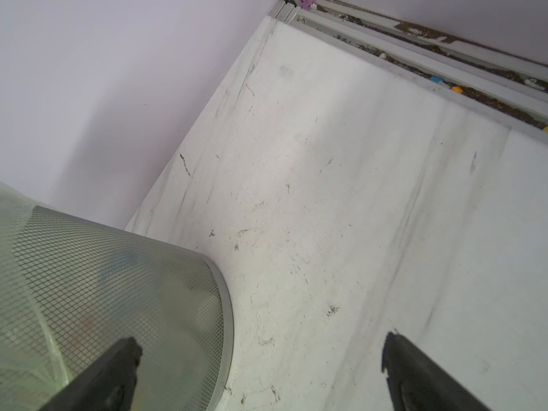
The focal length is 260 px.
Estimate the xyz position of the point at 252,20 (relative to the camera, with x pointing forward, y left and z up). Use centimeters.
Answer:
(46.5, 4.0, 31.0)

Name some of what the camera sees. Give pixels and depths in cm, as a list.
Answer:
- bin (92, 290): 20.2 cm

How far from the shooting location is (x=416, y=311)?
0.210 metres

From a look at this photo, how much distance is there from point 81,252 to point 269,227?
19.1 centimetres

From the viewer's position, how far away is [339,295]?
248 millimetres

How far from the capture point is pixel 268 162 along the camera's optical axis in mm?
349

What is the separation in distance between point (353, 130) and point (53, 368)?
307 mm

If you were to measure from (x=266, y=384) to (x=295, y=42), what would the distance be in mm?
407

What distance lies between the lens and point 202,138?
0.465m

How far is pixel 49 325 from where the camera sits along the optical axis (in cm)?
16.1

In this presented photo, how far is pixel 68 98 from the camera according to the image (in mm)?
396

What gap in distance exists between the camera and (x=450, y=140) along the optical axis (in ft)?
0.746

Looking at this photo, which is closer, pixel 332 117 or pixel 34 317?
pixel 34 317

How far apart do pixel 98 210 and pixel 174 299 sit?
1.316 feet

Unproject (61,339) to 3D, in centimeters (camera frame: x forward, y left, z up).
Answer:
(16.5, 14.1, -8.3)

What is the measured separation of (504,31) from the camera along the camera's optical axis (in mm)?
249

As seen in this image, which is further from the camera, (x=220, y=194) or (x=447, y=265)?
(x=220, y=194)

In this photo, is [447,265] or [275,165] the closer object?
[447,265]
